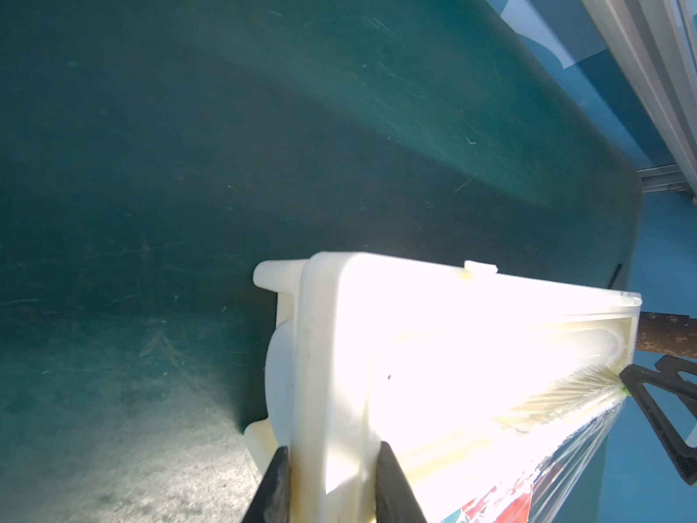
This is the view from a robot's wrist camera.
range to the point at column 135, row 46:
10.6 cm
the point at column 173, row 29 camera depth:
11.3 cm
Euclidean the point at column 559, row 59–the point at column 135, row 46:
36.0 cm
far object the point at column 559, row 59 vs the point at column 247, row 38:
The point at column 559, row 59
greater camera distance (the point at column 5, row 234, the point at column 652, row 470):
The point at column 652, row 470
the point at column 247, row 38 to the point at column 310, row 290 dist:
11.7 cm
